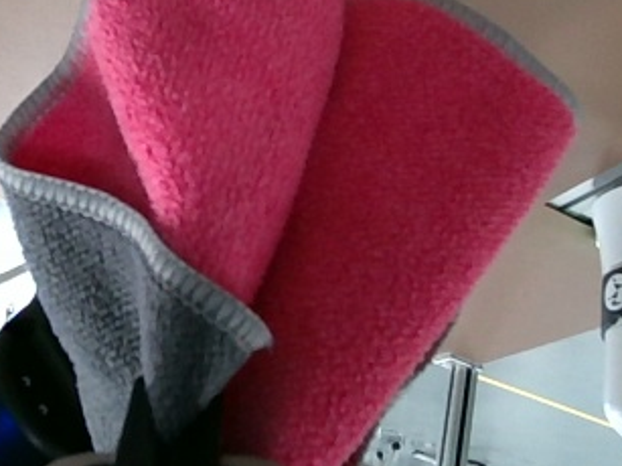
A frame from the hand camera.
measured distance the pink folds seen at <292, 175> to the spot at <294, 424>:
2 inches.
the spot at <86, 13> camera range:
6 inches.
viewer distance to the pink folds seen at <292, 175>:
7 inches.
